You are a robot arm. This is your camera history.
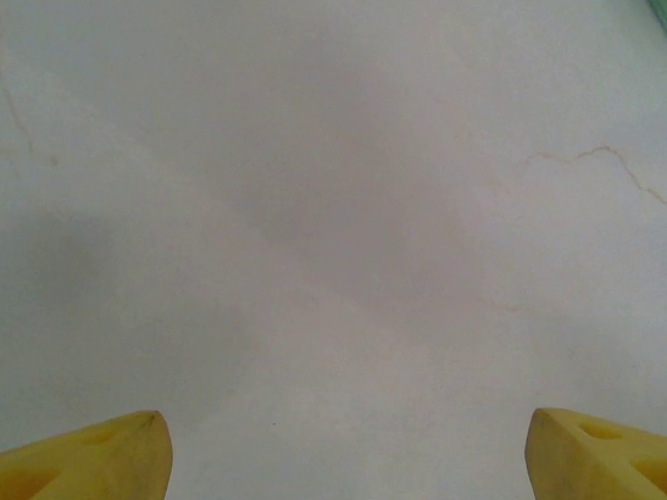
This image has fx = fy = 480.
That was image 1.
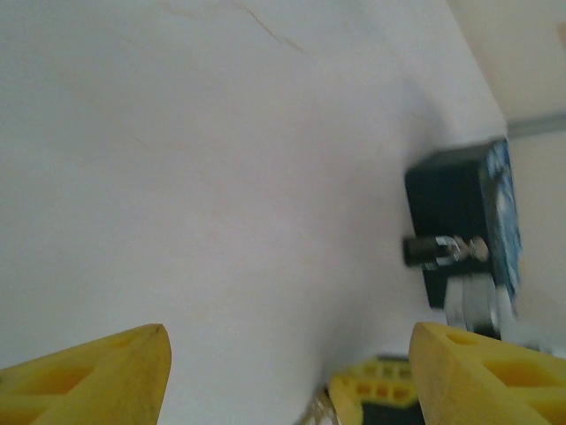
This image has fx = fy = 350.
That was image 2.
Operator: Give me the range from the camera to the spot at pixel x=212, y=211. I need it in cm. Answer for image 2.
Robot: 19.3 centimeters
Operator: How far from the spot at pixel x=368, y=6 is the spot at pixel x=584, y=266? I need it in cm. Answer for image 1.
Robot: 15.8 centimeters
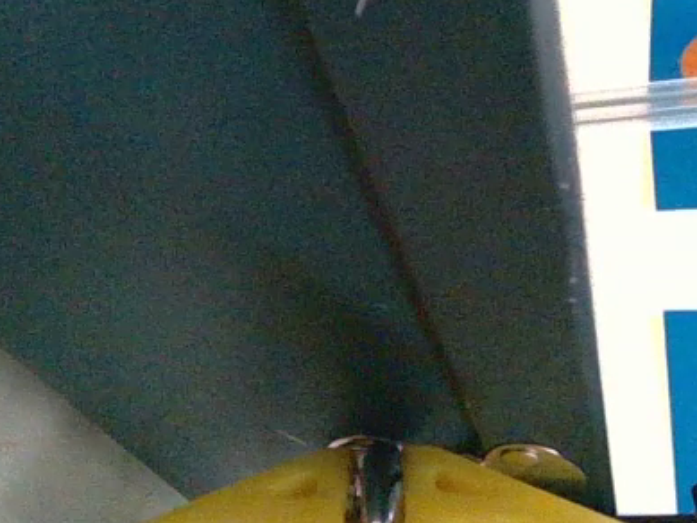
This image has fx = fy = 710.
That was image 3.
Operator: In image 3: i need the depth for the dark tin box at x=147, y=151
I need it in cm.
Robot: 6.1 centimeters
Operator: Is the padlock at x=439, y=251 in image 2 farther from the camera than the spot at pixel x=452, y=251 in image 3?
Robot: Yes
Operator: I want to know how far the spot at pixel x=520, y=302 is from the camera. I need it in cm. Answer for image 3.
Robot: 6.7 centimeters
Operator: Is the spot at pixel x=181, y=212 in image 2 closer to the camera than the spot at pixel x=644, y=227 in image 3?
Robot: Yes
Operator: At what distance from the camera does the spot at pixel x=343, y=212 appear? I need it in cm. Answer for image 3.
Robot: 6.2 centimeters
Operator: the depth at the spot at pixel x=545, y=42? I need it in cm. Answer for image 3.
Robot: 4.5 centimeters
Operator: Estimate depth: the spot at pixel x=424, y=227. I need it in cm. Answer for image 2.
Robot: 37.1 centimeters
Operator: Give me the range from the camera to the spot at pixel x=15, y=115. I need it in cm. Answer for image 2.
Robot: 13.1 centimeters
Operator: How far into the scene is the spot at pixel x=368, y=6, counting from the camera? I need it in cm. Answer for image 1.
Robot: 17.1 centimeters
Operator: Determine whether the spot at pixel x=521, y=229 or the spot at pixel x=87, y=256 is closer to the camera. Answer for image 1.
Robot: The spot at pixel x=87, y=256
